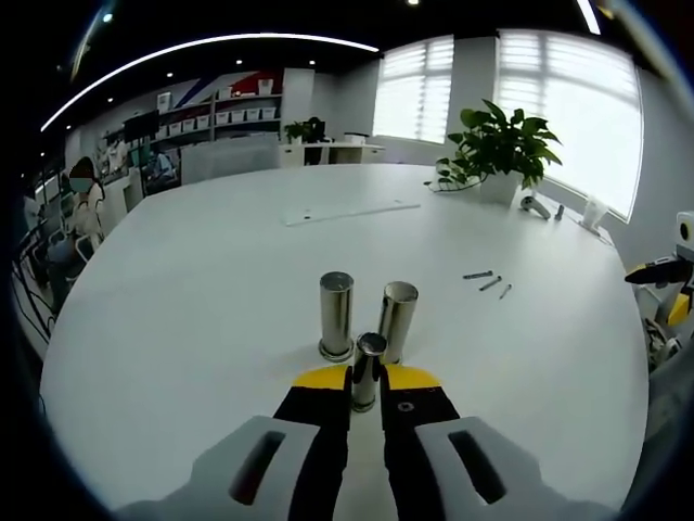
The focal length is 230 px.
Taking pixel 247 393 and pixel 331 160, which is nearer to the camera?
pixel 247 393

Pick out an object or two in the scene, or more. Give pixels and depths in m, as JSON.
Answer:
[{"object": "white table", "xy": [216, 282], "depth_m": 0.212}, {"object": "tall pin", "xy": [334, 315], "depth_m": 0.135}, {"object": "short pin", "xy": [370, 364], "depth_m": 0.098}]

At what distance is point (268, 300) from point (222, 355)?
0.235 ft

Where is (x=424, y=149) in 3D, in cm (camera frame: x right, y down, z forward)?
(88.0, -162.6, 286.7)

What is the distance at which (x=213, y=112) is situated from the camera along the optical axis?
3.035m

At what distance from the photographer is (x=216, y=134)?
3373 millimetres

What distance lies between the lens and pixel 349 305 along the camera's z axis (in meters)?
0.137

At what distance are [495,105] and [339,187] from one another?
604 millimetres

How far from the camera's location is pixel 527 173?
53.3 centimetres

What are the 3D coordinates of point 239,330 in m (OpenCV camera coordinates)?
(-0.102, 0.054, 0.166)

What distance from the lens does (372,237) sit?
1.090 feet

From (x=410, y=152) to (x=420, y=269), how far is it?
3.365 metres

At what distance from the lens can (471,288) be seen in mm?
244

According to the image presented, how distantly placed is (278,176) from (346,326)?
696 millimetres

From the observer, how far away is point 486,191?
26.78 inches

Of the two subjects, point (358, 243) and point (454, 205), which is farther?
point (454, 205)

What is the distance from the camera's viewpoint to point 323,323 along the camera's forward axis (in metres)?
0.143
